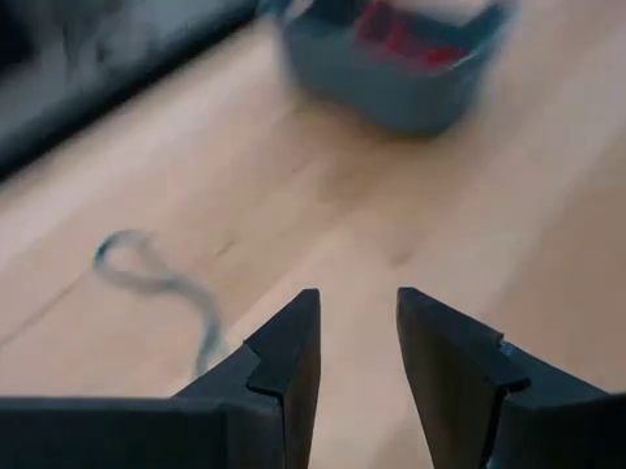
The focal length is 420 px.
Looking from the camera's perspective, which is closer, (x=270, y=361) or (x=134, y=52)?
(x=270, y=361)

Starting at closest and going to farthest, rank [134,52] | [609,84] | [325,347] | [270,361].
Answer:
[270,361], [325,347], [609,84], [134,52]

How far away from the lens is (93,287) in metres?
0.24

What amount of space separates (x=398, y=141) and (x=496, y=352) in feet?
0.77

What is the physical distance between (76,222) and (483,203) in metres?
0.26

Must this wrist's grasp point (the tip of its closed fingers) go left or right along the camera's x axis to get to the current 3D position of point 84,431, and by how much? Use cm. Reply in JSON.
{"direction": "left", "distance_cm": 3.1}

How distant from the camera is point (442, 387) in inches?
2.90

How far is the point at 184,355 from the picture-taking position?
21.3 cm

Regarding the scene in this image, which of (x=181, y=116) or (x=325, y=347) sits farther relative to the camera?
(x=181, y=116)

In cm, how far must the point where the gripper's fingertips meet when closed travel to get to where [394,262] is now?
12.8

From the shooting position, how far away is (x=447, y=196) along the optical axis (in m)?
0.26

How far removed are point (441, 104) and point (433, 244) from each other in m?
0.09

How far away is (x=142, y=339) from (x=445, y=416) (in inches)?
7.39

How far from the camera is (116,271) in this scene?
248mm

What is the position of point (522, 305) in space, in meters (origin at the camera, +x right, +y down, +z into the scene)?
(0.105, 0.036, 0.210)

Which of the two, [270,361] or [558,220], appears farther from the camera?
[558,220]

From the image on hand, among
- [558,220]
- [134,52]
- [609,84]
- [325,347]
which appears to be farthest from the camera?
[134,52]

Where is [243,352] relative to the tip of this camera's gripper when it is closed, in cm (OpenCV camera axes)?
(-2.3, -0.1, -3.9)

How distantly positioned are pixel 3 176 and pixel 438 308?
1.083 ft

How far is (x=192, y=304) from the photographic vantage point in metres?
0.23

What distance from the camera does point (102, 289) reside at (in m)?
0.24

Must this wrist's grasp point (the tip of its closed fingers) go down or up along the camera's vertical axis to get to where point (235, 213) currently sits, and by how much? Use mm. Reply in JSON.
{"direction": "up", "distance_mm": 33}

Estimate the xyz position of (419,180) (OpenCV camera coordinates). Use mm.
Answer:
(67, -34, 264)

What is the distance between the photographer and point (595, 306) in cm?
20.6

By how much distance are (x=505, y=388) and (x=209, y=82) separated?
343mm

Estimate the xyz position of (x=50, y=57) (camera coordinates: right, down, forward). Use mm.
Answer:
(-214, -144, 344)

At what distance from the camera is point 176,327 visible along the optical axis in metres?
0.22
